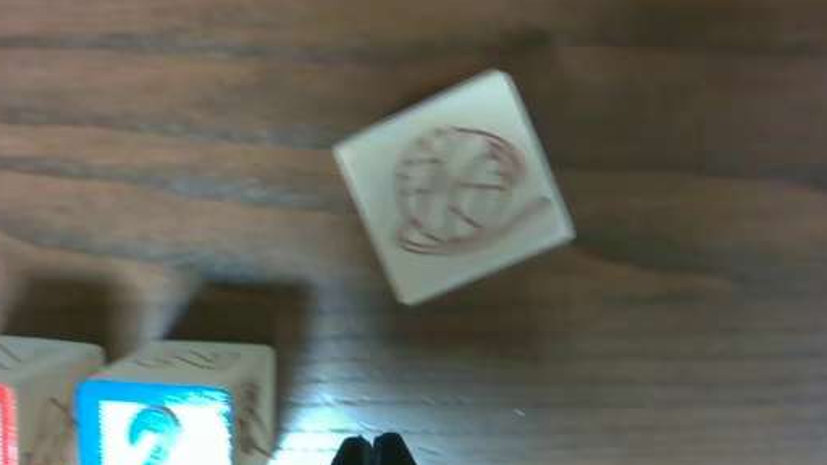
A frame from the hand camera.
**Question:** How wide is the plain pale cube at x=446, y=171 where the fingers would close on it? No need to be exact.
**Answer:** 0.03 meters

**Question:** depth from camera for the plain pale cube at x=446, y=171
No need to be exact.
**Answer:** 0.08 meters

